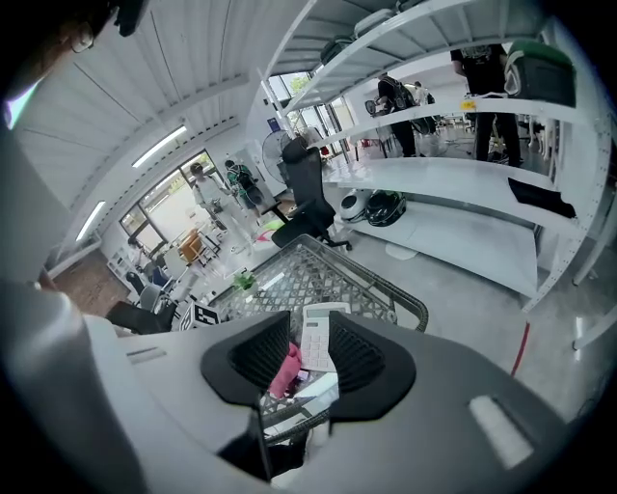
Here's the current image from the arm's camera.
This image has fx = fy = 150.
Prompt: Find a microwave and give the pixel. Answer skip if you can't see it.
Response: skip

